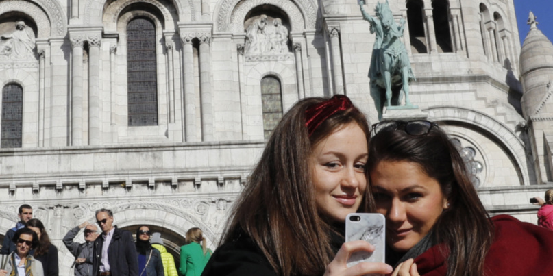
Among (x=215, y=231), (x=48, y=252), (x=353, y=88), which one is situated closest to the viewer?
(x=48, y=252)

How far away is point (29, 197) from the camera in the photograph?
2044 cm

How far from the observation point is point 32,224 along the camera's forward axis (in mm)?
12663

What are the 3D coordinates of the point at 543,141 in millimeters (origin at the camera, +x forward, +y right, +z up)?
(29020, 7147, -87)

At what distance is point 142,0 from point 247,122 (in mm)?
4015

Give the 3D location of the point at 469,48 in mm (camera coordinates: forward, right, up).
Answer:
(33127, 5897, 2756)

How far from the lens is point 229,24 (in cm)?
2578

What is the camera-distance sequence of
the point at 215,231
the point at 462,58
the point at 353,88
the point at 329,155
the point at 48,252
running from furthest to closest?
the point at 462,58 > the point at 353,88 > the point at 215,231 > the point at 48,252 > the point at 329,155

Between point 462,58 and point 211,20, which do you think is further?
point 462,58

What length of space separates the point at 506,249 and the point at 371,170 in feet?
1.70

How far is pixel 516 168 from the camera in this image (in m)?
28.6

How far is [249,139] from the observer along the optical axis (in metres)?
24.5

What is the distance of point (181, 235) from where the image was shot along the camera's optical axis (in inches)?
799

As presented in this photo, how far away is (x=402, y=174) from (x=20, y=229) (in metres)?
9.16

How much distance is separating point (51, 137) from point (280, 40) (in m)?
5.98

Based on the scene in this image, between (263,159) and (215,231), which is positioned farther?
(215,231)

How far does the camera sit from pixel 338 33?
989 inches

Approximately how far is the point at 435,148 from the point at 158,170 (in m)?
17.3

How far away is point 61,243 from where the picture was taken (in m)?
20.1

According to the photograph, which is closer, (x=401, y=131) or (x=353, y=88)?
(x=401, y=131)

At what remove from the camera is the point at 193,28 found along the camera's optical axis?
83.0ft

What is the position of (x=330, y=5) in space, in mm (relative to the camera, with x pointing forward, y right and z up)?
(25387, 1274, 3136)

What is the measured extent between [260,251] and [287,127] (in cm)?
43
